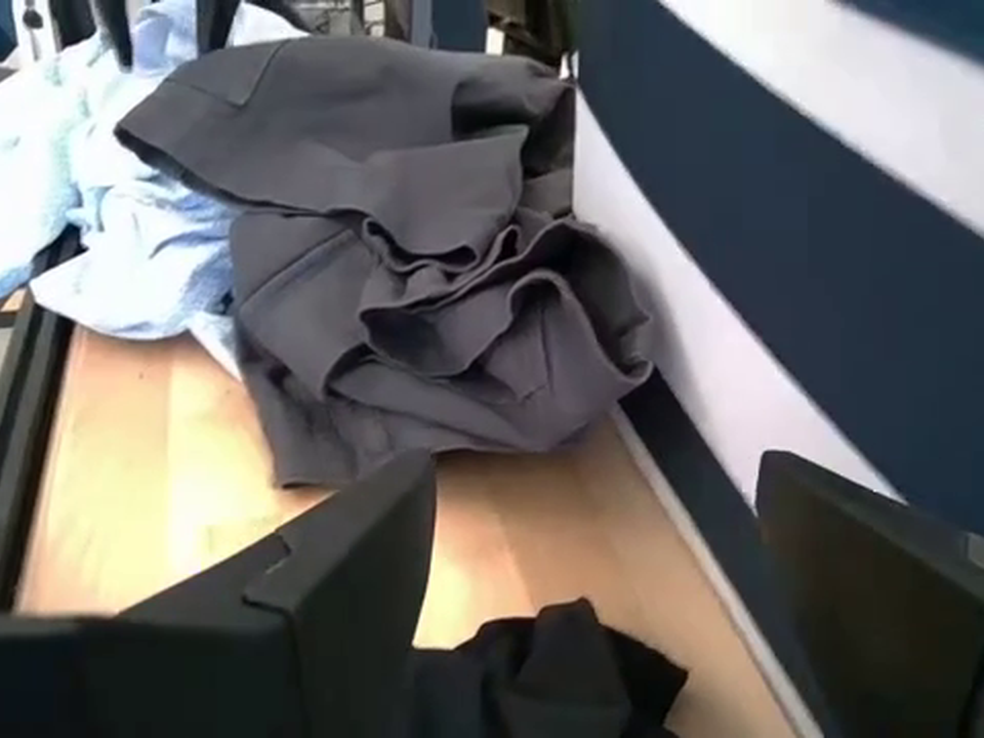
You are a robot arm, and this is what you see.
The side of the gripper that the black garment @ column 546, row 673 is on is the left.
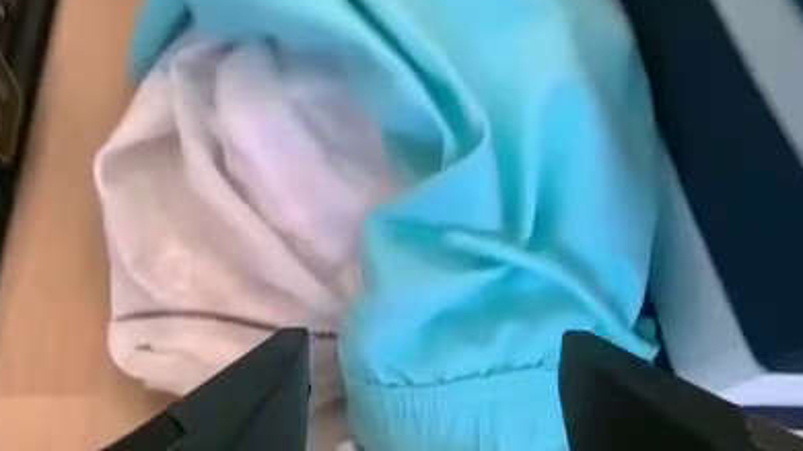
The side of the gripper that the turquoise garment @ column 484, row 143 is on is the right.
